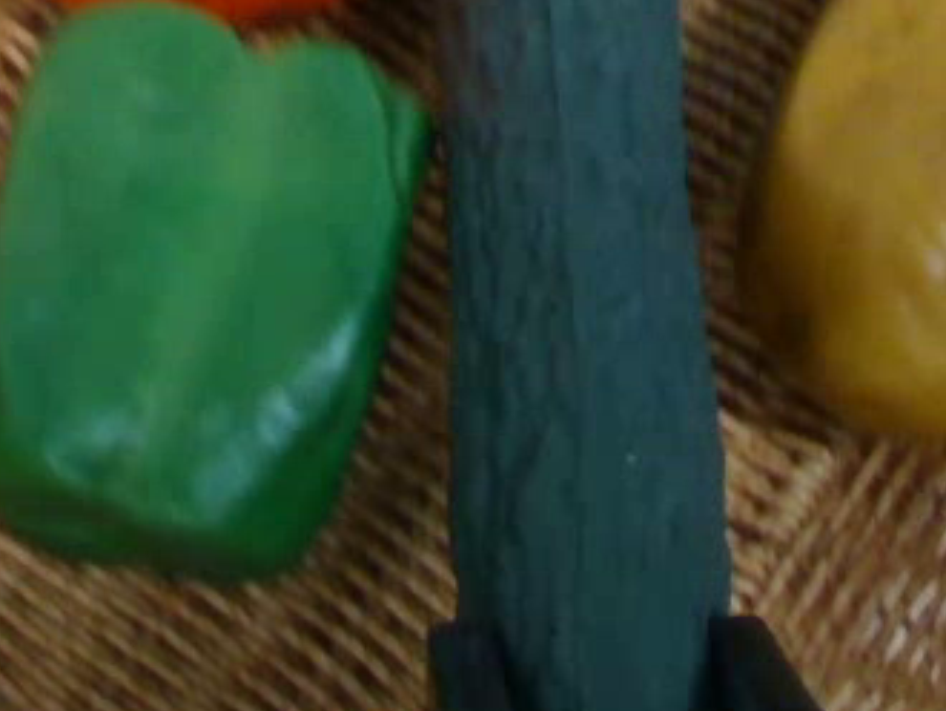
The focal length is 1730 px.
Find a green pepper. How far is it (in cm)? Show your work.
Location: (210, 193)
Edges: (119, 563), (246, 48)
Size in pixels = sqrt((246 - 119)**2 + (563 - 48)**2) = 530 px
True size ~ 7.9 cm
Depth = focal length * true size / size in pixels = 1730 * 7.9 / 530 = 25.8 cm
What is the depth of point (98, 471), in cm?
24.3
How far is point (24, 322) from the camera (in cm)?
24.1
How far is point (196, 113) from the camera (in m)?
0.247
